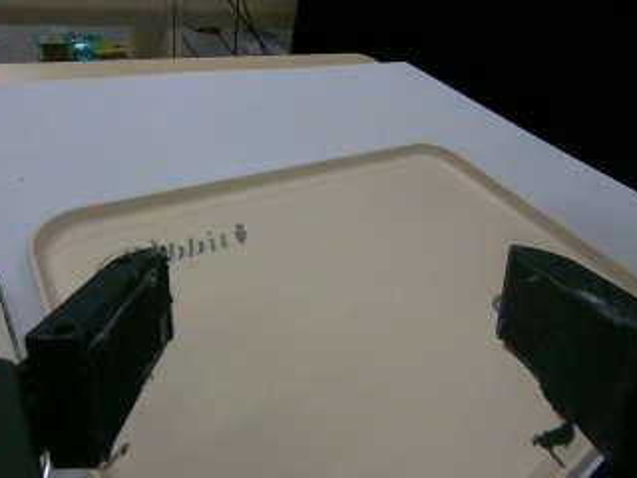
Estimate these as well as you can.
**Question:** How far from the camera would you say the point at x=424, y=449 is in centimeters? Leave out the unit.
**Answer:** 21.2

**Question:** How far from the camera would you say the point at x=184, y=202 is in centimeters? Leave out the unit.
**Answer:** 31.2

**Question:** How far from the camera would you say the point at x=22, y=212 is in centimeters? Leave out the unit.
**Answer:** 27.3

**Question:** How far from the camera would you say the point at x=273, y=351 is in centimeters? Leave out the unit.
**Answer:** 23.6

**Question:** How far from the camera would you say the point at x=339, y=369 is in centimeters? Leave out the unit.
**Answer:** 23.7

